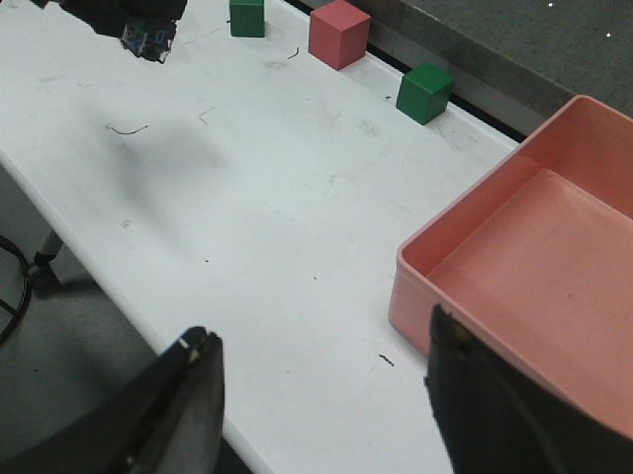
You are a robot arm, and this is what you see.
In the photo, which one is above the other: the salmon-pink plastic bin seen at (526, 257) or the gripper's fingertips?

the salmon-pink plastic bin seen at (526, 257)

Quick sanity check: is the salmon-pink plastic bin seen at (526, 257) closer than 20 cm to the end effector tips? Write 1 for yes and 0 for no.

0

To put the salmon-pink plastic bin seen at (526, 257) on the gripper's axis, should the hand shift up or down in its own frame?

down

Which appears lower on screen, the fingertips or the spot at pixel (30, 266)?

the fingertips

